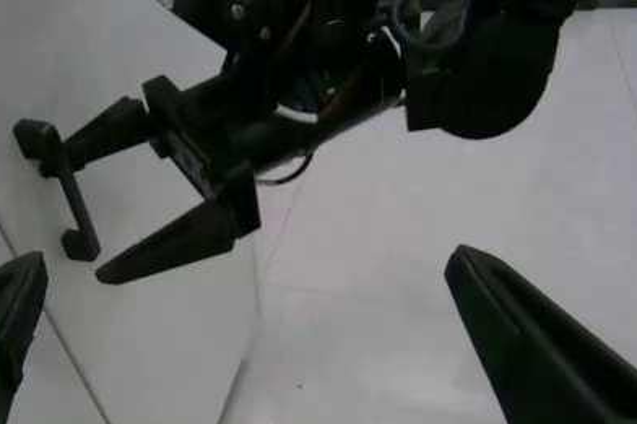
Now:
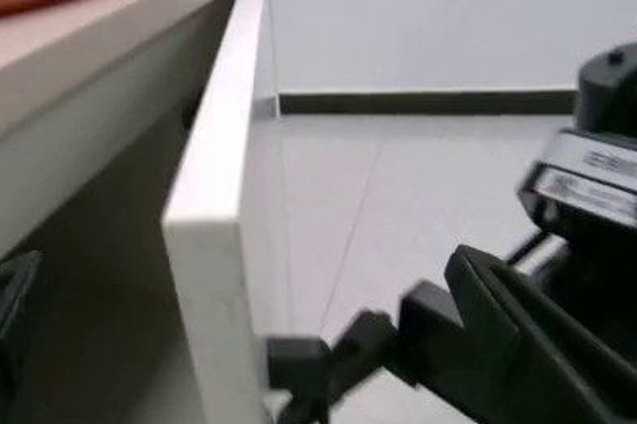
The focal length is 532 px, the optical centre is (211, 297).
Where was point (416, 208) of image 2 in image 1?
hidden
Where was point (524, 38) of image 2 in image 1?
out of view
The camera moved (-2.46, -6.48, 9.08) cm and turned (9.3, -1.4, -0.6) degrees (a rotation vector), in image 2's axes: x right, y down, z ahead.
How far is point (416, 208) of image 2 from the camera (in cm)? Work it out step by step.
In image 1: hidden, so can't triangulate
Depth: about 129.7 cm
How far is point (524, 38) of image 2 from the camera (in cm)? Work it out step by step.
In image 1: out of view, so can't triangulate
Depth: about 137.5 cm
